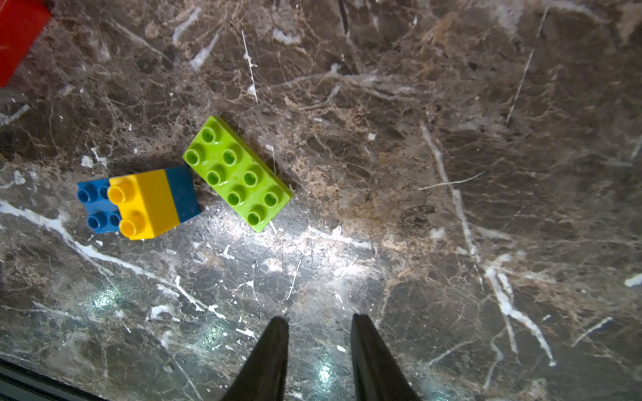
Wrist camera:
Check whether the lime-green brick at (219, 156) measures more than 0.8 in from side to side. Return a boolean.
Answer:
true
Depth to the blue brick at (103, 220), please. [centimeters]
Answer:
It's about 14.1 cm away.
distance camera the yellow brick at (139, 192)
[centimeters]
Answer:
Looks like 11.3 cm.
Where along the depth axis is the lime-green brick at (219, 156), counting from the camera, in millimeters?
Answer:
Looks like 133 mm.
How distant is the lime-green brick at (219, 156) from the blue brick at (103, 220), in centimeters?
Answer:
About 8.5 cm, straight-line.
